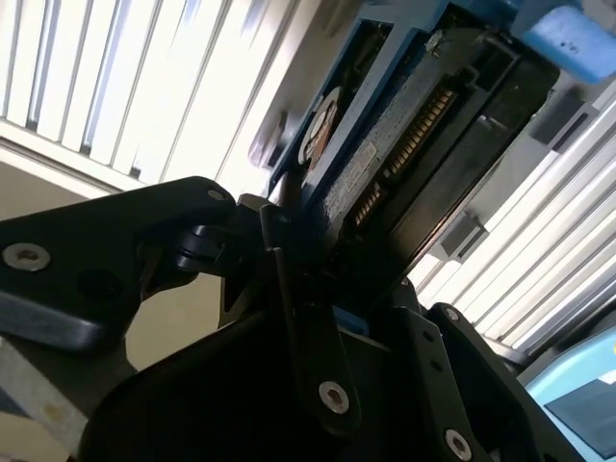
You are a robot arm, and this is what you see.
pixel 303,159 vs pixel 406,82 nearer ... pixel 406,82
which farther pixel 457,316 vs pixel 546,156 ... pixel 546,156
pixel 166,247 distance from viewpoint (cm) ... 9.8
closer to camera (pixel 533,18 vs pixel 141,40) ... pixel 533,18
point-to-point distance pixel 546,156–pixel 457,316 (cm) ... 24.4
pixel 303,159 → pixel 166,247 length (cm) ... 8.8
